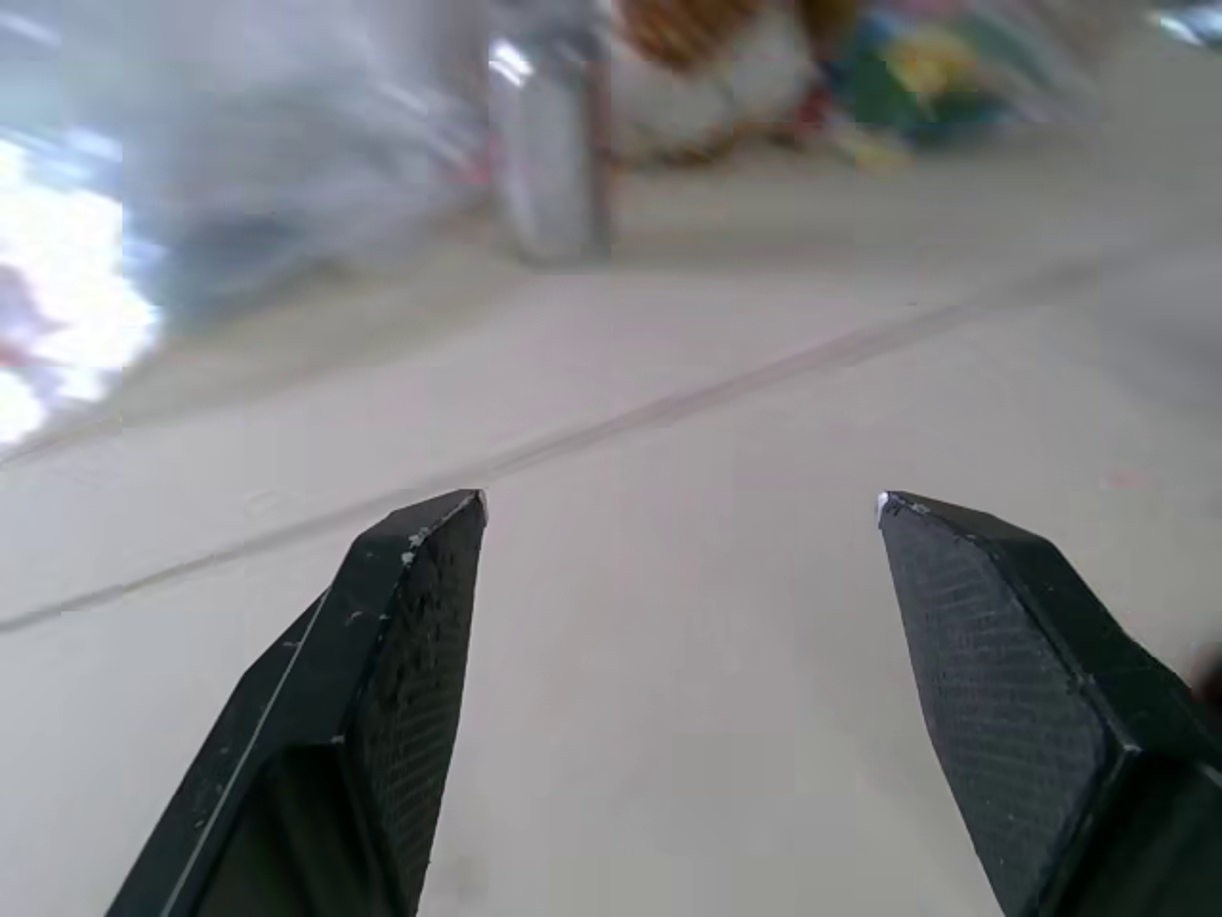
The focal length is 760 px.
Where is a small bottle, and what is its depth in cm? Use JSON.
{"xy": [545, 62], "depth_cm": 28.6}
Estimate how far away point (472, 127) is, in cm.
32.2
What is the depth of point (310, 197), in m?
0.304
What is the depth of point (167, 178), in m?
0.292
